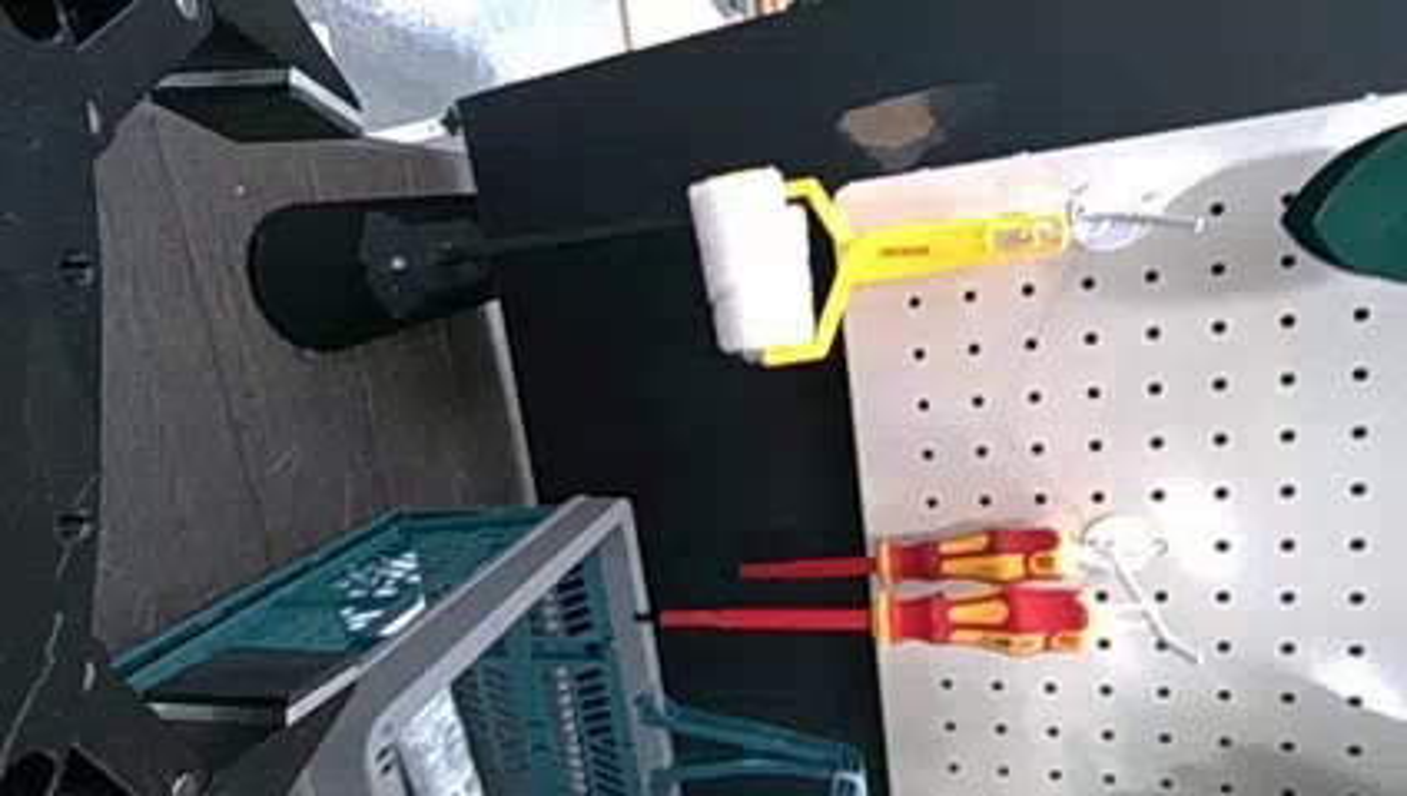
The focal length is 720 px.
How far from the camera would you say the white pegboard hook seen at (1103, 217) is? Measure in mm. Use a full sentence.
In this image, the depth of the white pegboard hook seen at (1103, 217) is roughly 352 millimetres.

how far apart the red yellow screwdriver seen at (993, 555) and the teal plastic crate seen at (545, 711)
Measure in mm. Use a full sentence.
Measured in 3D, the distance from the red yellow screwdriver seen at (993, 555) to the teal plastic crate seen at (545, 711) is 273 millimetres.

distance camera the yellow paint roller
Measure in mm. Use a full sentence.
The picture puts the yellow paint roller at a depth of 322 millimetres.

